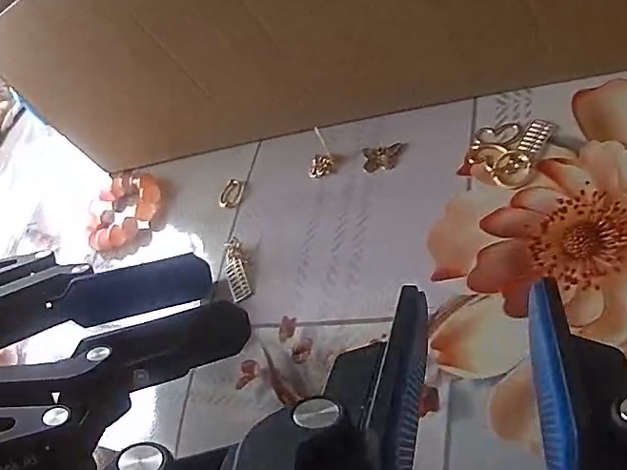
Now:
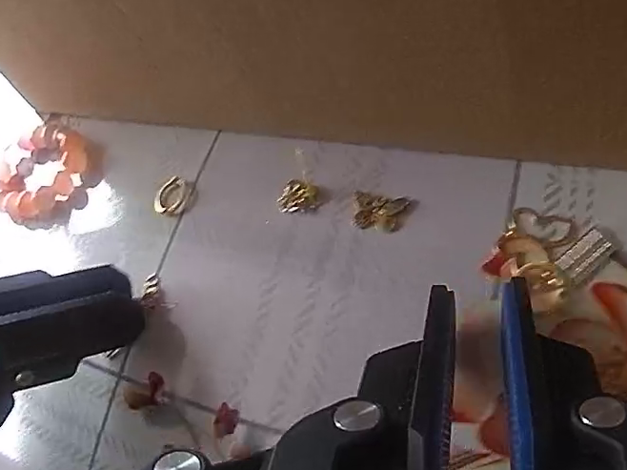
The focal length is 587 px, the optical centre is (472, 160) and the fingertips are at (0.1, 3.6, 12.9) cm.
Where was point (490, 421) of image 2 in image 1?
[475, 271]
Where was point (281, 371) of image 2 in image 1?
[325, 282]
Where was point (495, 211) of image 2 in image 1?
[463, 134]
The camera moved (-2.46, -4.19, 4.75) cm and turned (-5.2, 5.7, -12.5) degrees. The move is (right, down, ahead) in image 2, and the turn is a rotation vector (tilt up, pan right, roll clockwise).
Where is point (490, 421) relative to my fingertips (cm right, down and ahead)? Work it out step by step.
Same point in image 1: (475, 271)
Lens distortion: too large to triangulate
Estimated depth: about 11.8 cm
Right of the camera: about 0.4 cm
Down from the camera: about 5.6 cm
From the fingertips = (right, down, depth) - fingertips = (0.4, 5.6, 11.8) - (0.1, 3.6, 12.9) = (0.3, 2.0, -1.1) cm
Between the fingers? maybe
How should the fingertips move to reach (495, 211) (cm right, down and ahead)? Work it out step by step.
Same point in image 1: (463, 134)
Lens distortion: small
With the camera's turn undone = (463, 134) rotated by (5.2, -5.7, 12.5) degrees = (416, 73)
Shift in y = 73 - 211 = -138 px
Pixels from centre = 73 - 160 = -87 px
Depth = (focal length * move down - pixels from centre * move ahead) / shift = (587 * (-4.19) - (-87) * 4.75) / (-138) = (-2459.53 - (-413.25)) / (-138) = -2046.28 / (-138) = 14.8 cm
Right of the camera = (x - centre x) * depth / focal length = (495 - 472) * 14.8 / 587 = 0.6 cm
Down from the camera = (y - centre y) * depth / focal length = (211 - 160) * 14.8 / 587 = 1.3 cm
From the fingertips = (right, down, depth) - fingertips = (0.6, 1.3, 14.8) - (0.1, 3.6, 12.9) = (0.5, -2.3, 1.9) cm
Between the fingers? no
